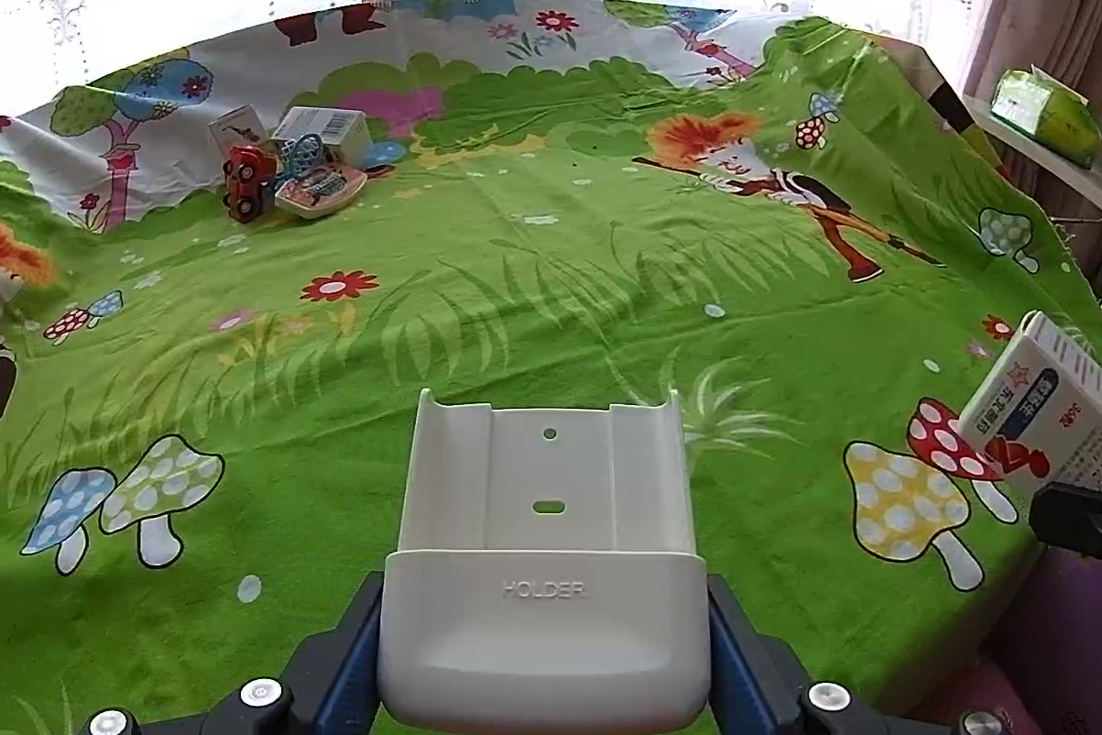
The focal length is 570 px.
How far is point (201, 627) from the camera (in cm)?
14.4
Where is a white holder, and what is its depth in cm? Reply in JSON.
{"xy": [542, 608], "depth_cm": 9.7}
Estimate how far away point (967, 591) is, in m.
0.157
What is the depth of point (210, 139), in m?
0.372
